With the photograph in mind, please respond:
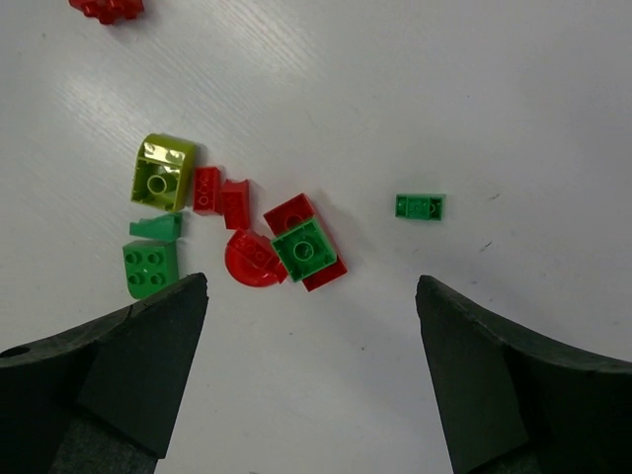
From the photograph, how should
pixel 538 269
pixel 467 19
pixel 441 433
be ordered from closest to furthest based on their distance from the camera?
pixel 467 19 → pixel 538 269 → pixel 441 433

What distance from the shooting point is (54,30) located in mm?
261

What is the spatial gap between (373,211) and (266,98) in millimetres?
109

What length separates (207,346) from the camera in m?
0.313

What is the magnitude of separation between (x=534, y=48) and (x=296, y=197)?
0.185 m

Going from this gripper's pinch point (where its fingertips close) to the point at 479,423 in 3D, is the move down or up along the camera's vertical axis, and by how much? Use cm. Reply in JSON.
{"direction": "down", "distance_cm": 2.5}

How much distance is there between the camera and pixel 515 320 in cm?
29.8

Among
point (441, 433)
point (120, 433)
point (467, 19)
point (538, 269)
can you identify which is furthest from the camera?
point (441, 433)

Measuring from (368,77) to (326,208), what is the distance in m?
0.094

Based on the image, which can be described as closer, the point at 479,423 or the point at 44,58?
the point at 479,423

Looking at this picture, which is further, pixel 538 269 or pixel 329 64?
pixel 538 269

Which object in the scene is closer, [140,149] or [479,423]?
[479,423]

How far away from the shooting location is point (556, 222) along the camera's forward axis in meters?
0.279

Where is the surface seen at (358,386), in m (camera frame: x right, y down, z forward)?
(0.029, 0.124, 0.317)

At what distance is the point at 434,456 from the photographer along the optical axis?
0.330 metres

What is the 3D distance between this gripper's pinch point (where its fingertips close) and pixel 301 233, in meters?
0.106

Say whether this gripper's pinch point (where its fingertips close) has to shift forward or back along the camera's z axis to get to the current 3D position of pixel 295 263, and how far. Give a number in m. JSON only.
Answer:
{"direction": "forward", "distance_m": 0.107}

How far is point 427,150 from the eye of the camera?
0.271 m

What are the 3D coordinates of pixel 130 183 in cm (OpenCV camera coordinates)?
(-14.2, -3.8, 28.4)

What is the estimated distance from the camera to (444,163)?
10.72 inches

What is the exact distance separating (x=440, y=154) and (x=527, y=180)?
65 millimetres

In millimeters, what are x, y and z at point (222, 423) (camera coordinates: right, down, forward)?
(-87, 161, 330)

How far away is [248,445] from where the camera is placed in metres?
0.335

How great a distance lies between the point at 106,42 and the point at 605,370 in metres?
0.318

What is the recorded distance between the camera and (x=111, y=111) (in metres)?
0.272

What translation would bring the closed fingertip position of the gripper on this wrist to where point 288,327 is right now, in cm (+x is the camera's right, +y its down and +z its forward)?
(-2.2, 5.5, 15.7)

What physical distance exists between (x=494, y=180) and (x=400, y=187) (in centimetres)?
6.6
